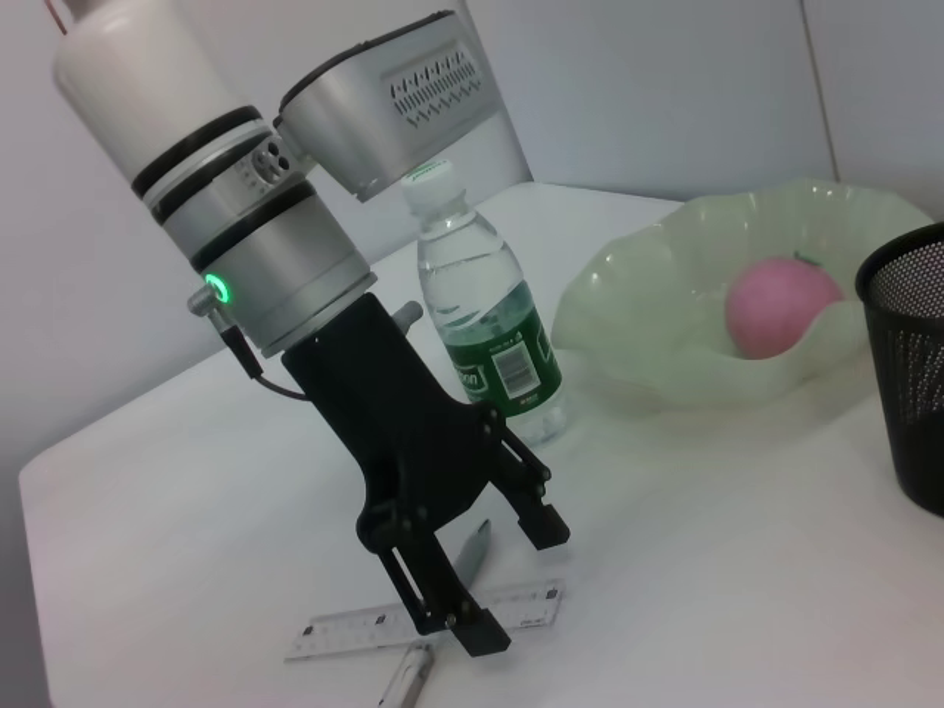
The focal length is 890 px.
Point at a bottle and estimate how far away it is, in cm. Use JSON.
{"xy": [477, 294], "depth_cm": 50.0}
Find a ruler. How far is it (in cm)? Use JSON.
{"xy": [528, 605], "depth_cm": 43.1}
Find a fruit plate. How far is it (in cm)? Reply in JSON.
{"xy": [640, 310], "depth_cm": 59.9}
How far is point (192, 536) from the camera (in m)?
0.604
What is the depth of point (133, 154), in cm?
31.8
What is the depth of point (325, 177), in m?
0.909
